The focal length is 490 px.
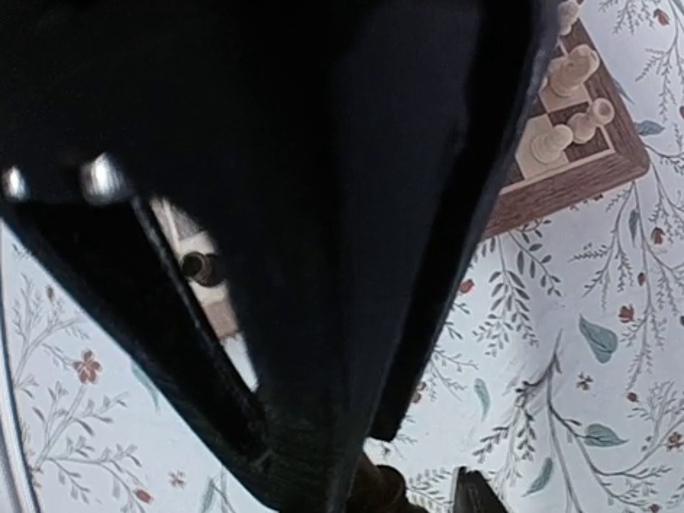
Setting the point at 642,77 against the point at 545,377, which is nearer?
the point at 545,377

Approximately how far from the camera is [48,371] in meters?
0.254

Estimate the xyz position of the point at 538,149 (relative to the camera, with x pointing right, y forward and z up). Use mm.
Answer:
(104, 244, 56)

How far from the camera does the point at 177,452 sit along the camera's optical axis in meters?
0.251

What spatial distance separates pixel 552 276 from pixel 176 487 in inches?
9.68

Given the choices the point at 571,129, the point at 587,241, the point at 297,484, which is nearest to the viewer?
the point at 297,484

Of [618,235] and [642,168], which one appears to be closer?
[642,168]

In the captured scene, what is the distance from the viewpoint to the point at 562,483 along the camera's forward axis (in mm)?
252

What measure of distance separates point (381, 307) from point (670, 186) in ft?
1.031

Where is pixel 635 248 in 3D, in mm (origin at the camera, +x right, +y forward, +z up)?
(180, 267, 4)

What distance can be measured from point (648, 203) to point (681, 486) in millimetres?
193

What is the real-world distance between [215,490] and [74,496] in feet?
0.303

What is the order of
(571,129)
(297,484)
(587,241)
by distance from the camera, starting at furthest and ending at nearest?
(587,241) > (571,129) > (297,484)

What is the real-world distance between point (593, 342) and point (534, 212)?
0.295 feet

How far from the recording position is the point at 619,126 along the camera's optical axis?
249 millimetres

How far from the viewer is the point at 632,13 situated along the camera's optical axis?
0.937ft

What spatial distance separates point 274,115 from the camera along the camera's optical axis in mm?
32

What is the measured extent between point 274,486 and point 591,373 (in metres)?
0.248

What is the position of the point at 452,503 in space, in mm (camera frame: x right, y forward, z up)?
(60, 250, -139)

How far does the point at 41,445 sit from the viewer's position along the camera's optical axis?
24.9 cm

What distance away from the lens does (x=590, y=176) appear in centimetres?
24.5

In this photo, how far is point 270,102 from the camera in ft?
0.103

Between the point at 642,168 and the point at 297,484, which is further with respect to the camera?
the point at 642,168
